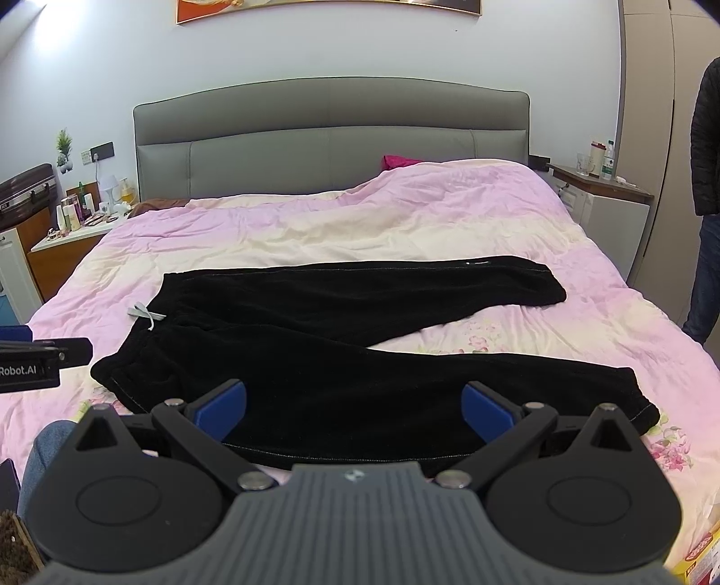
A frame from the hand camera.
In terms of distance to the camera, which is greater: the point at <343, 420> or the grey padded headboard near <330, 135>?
grey padded headboard near <330, 135>
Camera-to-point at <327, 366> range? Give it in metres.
0.514
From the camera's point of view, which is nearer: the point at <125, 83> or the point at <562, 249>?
point at <562, 249>
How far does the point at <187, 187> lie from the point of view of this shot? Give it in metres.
1.266
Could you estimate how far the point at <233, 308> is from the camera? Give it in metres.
0.602
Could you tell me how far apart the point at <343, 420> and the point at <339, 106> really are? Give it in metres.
1.249
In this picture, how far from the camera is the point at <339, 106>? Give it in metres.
1.227
